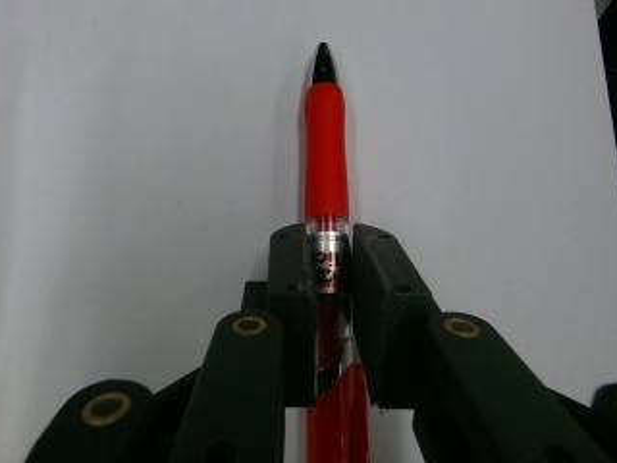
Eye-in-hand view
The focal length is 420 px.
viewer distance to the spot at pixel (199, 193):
11.7 cm
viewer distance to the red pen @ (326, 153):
9.4 cm
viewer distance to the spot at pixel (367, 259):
8.3 cm
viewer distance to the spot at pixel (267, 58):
12.9 cm
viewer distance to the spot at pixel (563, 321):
11.3 cm
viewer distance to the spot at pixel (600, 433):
5.6 cm
